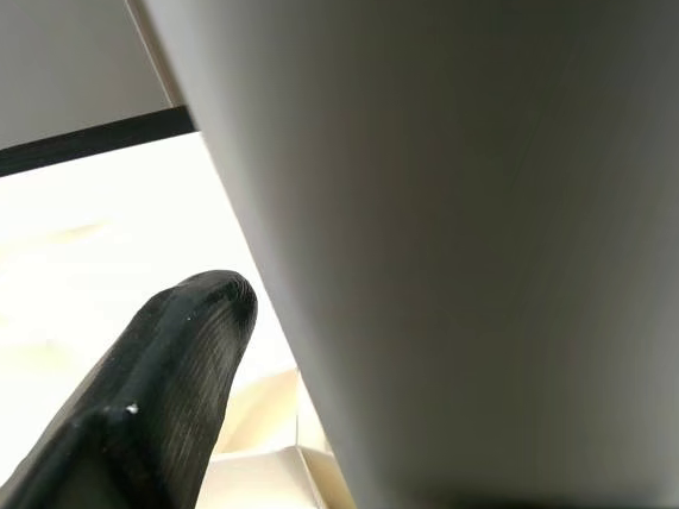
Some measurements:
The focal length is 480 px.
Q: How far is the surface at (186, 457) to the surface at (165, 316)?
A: about 0.8 inches
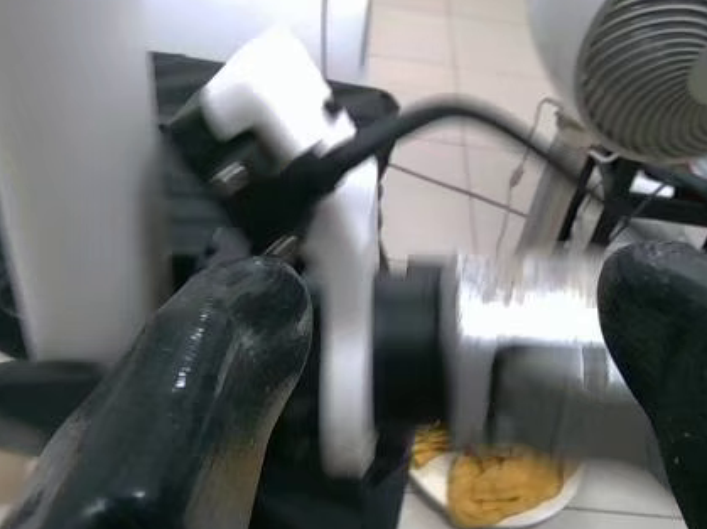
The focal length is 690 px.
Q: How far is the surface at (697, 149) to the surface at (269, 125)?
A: about 19.7 inches
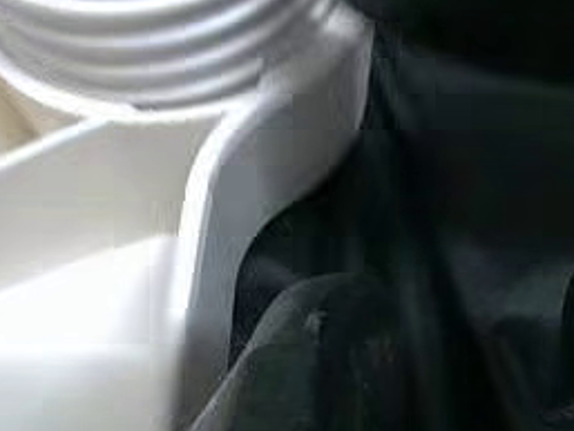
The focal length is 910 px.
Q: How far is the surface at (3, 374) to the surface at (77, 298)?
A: about 0.7 inches
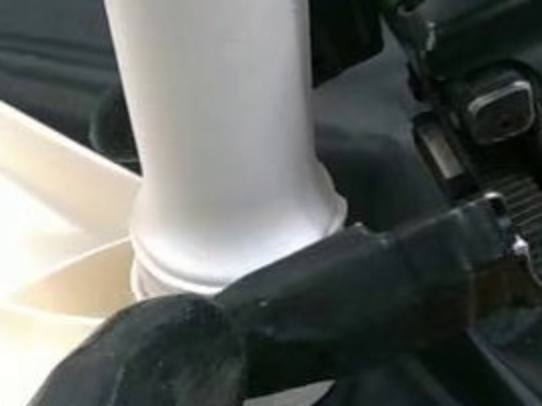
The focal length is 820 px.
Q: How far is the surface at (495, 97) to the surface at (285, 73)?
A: about 1.5 inches
